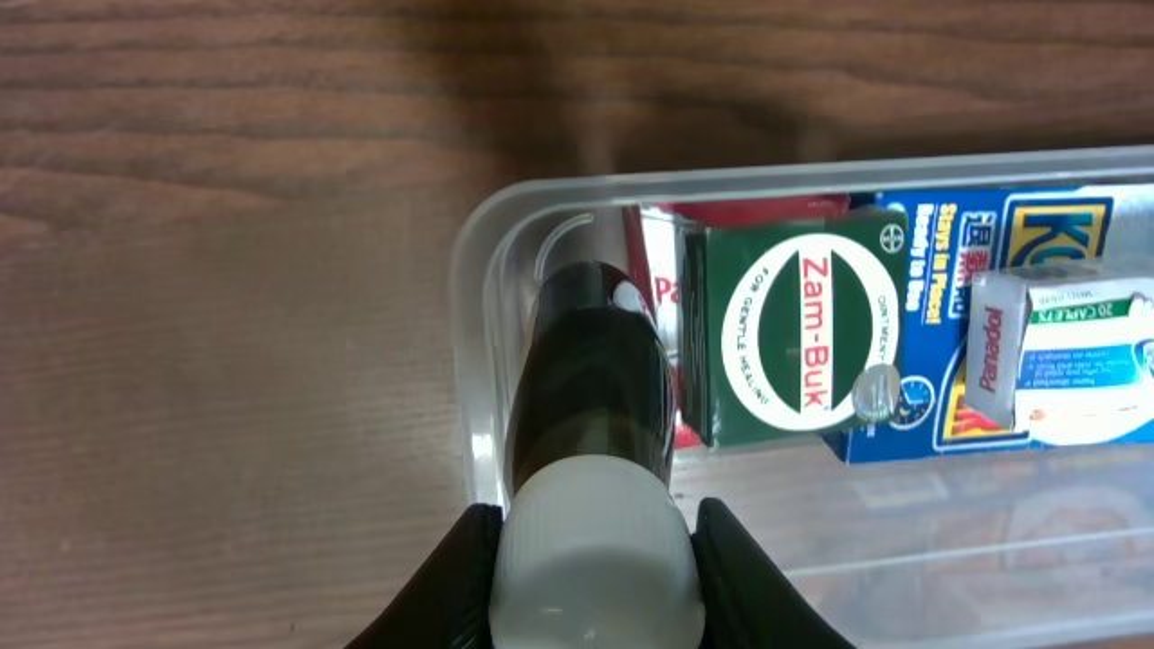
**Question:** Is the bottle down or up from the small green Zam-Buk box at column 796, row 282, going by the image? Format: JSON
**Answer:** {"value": "down"}

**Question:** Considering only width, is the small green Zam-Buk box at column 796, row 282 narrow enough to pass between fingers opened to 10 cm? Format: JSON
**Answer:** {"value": true}

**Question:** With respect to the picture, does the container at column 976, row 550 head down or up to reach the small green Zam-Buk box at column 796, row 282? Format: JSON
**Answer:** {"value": "up"}

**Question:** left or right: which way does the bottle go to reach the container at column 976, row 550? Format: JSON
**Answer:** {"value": "right"}

